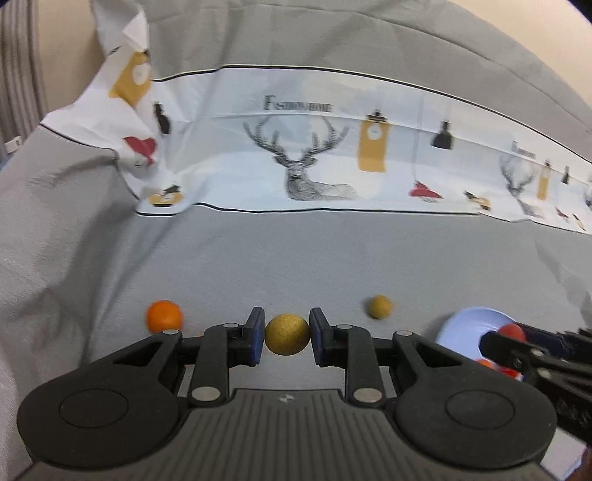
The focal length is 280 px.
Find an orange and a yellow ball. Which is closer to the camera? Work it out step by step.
Orange: at (163, 314), depth ≈ 25.0 cm
Yellow ball: at (286, 331), depth ≈ 13.3 cm
Comparison: 13.3 < 25.0
Closer to the camera: yellow ball
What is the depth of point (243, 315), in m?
0.296
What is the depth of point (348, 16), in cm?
36.2
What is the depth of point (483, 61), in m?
0.399
